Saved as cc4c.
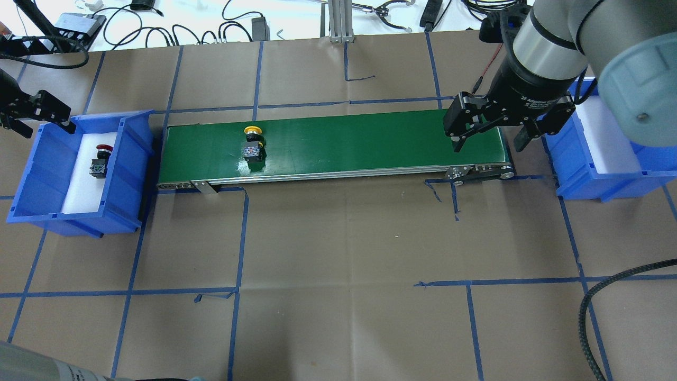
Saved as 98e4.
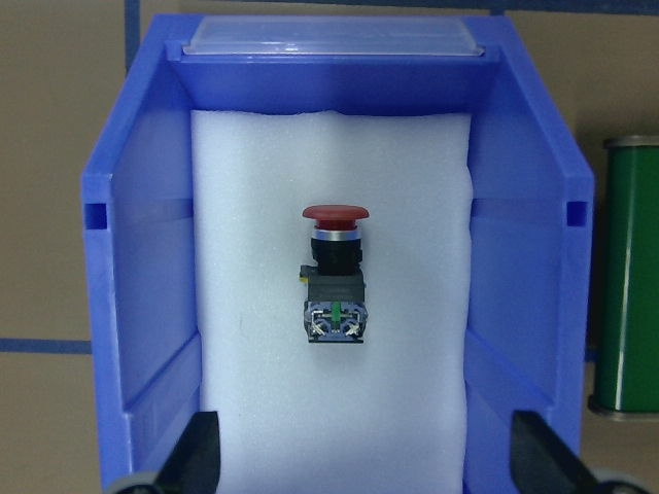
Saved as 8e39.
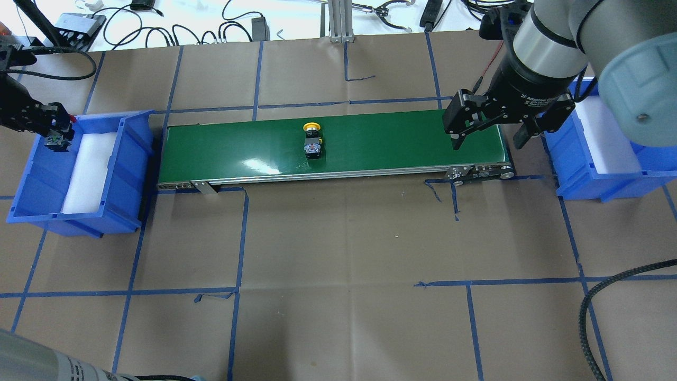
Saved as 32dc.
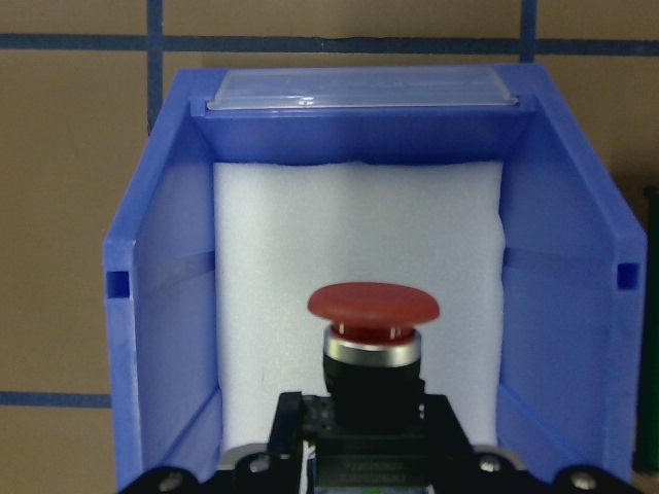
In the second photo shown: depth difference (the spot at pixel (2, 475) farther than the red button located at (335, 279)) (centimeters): 7
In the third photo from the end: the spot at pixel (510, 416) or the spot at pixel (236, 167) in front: spot at pixel (510, 416)
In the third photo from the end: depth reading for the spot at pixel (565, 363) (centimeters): 20
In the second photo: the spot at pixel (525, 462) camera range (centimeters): 13
